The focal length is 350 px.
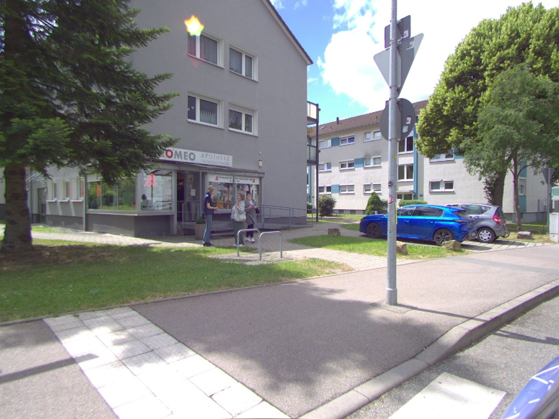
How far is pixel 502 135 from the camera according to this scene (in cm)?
1715

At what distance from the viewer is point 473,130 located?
71.7 feet

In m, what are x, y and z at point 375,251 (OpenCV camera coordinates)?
(2.78, 1.16, 10.24)

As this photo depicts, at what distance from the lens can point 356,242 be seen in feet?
39.5

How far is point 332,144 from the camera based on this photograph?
1591 inches

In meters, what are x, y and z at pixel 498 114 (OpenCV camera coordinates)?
(10.81, -4.54, 17.58)

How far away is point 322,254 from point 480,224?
8.87 m

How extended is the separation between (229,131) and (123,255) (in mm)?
9475

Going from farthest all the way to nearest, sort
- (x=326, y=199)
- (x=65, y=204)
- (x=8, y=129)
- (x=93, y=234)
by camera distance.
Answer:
(x=326, y=199) > (x=65, y=204) > (x=93, y=234) > (x=8, y=129)

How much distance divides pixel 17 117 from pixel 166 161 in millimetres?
8307

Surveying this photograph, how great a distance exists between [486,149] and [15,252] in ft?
68.1

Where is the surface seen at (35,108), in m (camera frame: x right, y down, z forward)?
(-4.69, -1.86, 6.44)

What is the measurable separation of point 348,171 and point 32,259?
34382 millimetres

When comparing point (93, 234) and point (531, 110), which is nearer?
point (93, 234)

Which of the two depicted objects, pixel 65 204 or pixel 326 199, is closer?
pixel 65 204

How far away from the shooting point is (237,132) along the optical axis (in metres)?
16.9

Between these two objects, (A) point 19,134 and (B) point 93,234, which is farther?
(B) point 93,234

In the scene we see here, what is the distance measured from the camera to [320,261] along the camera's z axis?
27.4 ft

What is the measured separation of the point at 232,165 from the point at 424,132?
656 inches

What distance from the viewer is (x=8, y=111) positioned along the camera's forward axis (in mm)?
6255

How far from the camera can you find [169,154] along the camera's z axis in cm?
1341

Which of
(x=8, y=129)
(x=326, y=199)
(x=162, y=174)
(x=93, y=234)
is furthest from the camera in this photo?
(x=326, y=199)

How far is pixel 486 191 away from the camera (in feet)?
93.5
